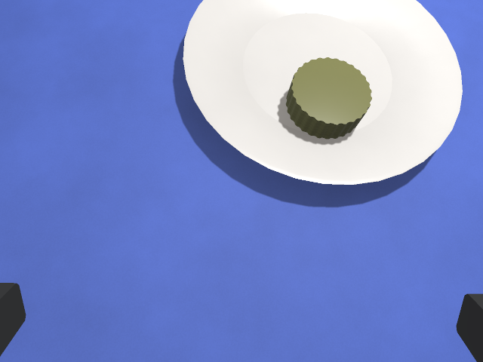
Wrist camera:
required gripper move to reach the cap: right: 5 cm; up: 3 cm; forward: 15 cm
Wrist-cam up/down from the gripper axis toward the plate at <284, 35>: up
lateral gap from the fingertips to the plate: right: 3 cm
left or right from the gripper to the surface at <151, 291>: left
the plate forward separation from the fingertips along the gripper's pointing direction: 21 cm
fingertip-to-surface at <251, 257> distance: 12 cm
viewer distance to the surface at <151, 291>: 20 cm
